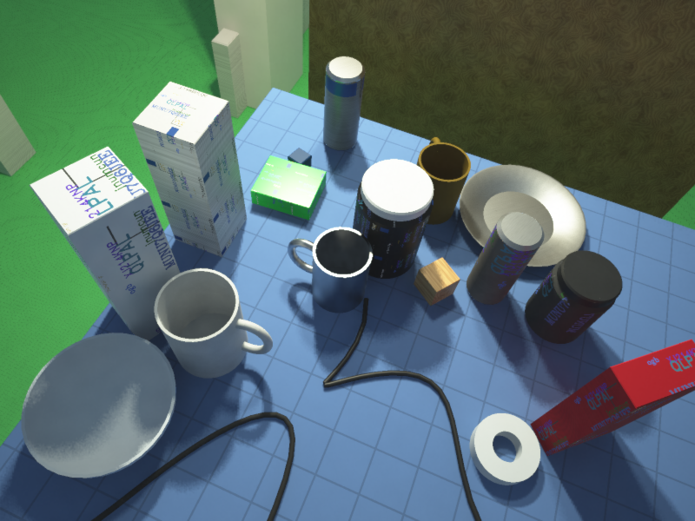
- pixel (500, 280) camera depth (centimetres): 60.7
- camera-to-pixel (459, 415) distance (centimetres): 58.5
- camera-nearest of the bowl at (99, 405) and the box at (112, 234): box
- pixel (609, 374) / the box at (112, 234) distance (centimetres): 44.2
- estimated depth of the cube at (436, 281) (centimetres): 63.4
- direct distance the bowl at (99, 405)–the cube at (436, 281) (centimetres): 40.8
